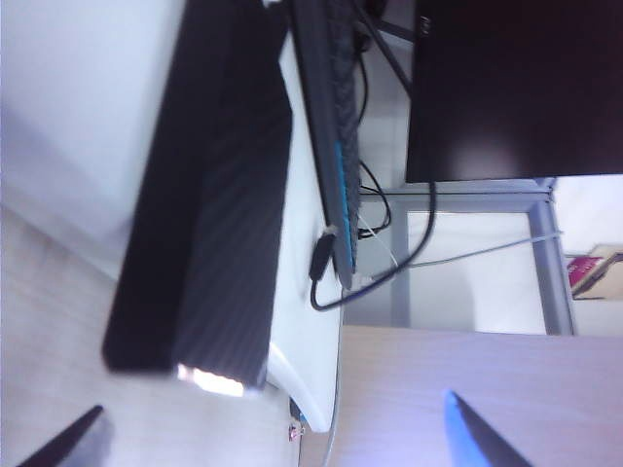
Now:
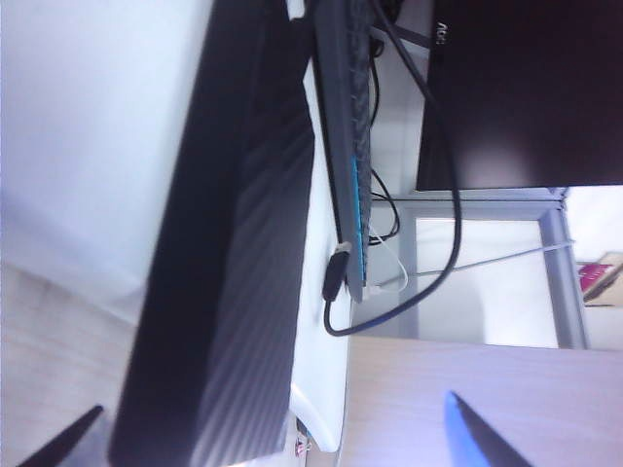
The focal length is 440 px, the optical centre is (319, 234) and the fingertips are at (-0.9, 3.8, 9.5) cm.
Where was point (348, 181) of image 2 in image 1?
[333, 165]
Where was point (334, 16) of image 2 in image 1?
[312, 3]
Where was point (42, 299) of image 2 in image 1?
[43, 255]
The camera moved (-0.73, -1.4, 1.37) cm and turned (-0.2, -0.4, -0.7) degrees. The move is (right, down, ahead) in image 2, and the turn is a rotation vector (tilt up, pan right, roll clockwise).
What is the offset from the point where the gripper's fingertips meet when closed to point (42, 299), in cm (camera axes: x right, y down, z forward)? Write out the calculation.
In image 1: (43, 255)
Lens distortion: small
With the camera's turn undone = (43, 255) rotated by (0.2, 0.4, 0.7) degrees = (47, 250)
Parallax in y = 250 - 299 = -49 px
Pixels from centre = 250 - 234 = 16 px
Depth = (focal length * move down - pixels from centre * move ahead) / parallax = (440 * (-1.4) - 16 * 1.37) / (-49) = (-616 - 21.92) / (-49) = -637.92 / (-49) = 13.0 cm
Right of the camera = (x - centre x) * depth / focal length = (42 - 319) * 13.0 / 440 = -8.2 cm
Down from the camera = (y - centre y) * depth / focal length = (299 - 234) * 13.0 / 440 = 1.9 cm
From the fingertips = (right, down, depth) - fingertips = (-8.2, 1.9, 13.0) - (-0.9, 3.8, 9.5) = (-7.3, -1.9, 3.5) cm
Is that point where the fingertips would close? no
